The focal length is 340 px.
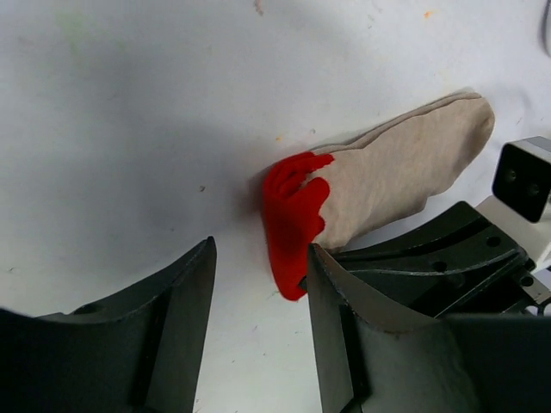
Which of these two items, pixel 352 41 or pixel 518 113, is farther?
pixel 518 113

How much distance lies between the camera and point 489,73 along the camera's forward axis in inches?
9.73

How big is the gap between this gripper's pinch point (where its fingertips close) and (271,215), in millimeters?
22

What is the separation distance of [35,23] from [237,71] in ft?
0.215

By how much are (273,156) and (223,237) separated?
4.9cm

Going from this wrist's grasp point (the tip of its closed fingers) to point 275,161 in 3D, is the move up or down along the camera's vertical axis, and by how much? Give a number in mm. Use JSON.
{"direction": "up", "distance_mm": 41}

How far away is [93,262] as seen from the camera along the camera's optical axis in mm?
137

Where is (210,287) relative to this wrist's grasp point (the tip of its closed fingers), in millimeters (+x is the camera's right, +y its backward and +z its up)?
(-20, 14, -14)

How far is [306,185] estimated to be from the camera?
167mm

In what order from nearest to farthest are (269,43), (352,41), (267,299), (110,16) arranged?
(110,16) → (269,43) → (352,41) → (267,299)

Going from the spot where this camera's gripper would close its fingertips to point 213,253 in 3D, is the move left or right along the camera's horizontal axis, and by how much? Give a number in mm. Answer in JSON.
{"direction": "left", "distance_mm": 19}

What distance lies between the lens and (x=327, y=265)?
0.112m

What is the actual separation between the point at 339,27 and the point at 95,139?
11.4 centimetres

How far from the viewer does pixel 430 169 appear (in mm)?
245

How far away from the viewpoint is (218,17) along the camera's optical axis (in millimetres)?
119

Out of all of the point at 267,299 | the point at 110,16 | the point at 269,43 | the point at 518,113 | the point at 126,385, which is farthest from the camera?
the point at 518,113

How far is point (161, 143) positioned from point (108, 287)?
6.9 cm

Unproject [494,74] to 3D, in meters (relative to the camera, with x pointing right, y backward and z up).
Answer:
(0.167, -0.252, 0.102)

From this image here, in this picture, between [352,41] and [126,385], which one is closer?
[126,385]

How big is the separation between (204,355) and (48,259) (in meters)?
0.122

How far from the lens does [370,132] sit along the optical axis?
19.8 cm

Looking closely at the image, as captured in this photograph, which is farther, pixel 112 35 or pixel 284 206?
pixel 284 206

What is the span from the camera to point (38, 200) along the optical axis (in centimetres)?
11.4

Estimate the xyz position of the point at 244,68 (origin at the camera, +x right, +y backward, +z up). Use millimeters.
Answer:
(-12, -134, 56)

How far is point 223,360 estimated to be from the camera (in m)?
0.228

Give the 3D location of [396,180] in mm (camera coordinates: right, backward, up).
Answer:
(83, -229, 19)

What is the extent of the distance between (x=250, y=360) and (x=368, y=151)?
6.73 inches
